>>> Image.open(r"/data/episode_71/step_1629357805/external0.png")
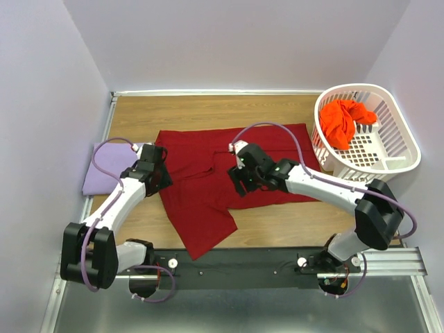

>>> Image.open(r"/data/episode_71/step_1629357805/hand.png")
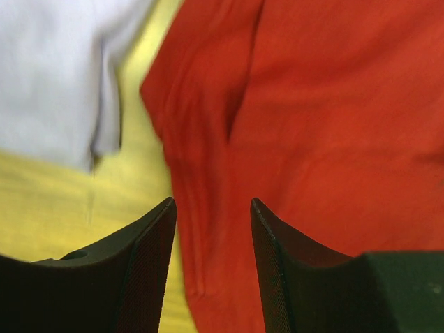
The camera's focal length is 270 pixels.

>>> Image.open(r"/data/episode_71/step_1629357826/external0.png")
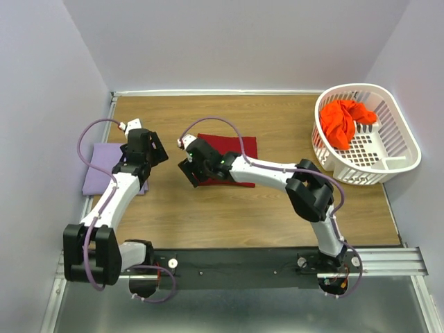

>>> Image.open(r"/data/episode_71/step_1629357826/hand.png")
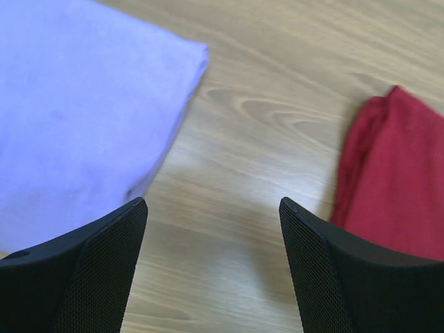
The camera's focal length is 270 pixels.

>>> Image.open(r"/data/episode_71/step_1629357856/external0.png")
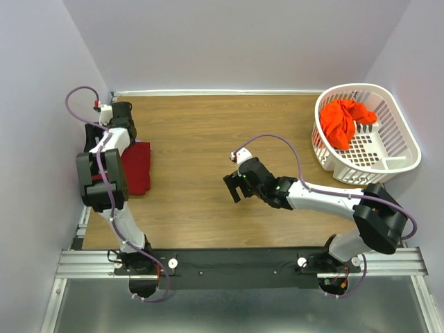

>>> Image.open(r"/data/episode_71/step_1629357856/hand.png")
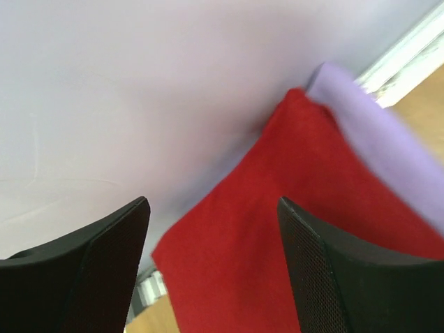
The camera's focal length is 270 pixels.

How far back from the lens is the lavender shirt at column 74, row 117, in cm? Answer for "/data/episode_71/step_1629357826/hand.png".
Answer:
roughly 22.0 cm
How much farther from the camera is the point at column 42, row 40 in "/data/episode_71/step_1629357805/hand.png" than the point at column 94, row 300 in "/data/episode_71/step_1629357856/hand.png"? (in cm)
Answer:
4.7 cm
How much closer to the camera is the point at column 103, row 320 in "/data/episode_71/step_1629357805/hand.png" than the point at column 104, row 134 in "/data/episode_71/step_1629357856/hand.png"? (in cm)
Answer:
10.5 cm
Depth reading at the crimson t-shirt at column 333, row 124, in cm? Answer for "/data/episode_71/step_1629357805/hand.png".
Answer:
roughly 19.1 cm
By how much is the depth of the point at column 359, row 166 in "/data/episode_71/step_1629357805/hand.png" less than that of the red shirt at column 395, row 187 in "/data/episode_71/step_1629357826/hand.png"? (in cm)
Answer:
8.2 cm
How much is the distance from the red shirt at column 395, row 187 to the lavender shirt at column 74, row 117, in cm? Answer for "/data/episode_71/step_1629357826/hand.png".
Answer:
roughly 31.9 cm
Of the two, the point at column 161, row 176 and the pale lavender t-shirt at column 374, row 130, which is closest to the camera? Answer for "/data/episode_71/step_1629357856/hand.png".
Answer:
the pale lavender t-shirt at column 374, row 130
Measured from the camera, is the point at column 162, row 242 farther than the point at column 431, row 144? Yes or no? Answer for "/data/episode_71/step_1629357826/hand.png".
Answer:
no
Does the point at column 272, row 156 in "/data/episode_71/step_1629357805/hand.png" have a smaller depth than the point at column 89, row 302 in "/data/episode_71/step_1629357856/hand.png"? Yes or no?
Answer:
no
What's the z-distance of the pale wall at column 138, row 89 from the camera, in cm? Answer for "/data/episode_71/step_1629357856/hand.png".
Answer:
roughly 15.6 cm
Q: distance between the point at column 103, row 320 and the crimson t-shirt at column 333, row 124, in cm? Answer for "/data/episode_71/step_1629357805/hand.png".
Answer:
roughly 17.8 cm
